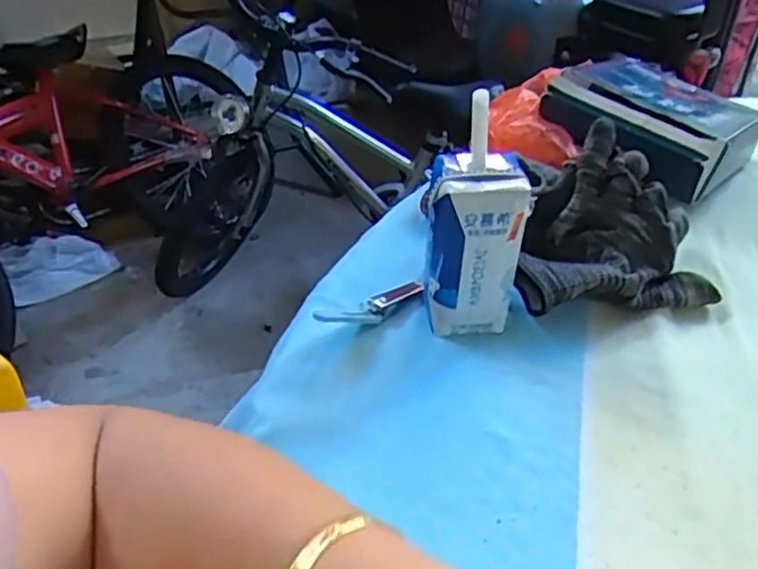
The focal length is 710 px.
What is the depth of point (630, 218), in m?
0.412
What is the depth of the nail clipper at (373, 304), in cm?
43.6
